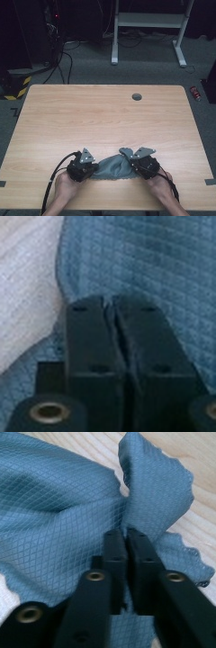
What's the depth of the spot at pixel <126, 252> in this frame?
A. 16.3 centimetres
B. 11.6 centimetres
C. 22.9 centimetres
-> B
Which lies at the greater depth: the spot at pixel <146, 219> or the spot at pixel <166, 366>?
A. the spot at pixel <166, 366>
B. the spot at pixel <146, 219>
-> B
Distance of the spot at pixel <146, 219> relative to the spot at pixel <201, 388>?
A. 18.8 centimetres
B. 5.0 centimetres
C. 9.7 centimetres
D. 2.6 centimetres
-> B
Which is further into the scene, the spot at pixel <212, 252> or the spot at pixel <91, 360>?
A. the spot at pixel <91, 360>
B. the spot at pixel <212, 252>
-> B
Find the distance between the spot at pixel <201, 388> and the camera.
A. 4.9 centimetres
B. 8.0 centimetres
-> B
